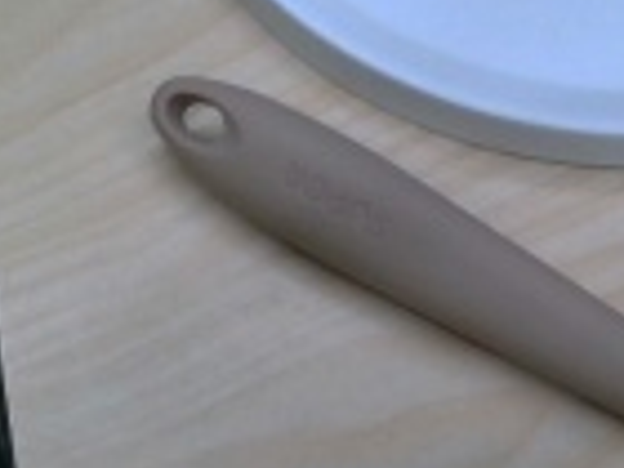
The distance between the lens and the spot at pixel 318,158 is 19 centimeters.
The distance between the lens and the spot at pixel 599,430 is 18 centimeters.
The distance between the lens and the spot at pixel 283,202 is 19 centimeters.
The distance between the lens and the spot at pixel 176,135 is 20 centimeters.
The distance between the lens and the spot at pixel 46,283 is 20 centimeters.
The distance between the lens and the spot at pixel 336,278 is 20 centimeters.
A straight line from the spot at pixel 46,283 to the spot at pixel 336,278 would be 6 centimeters long.
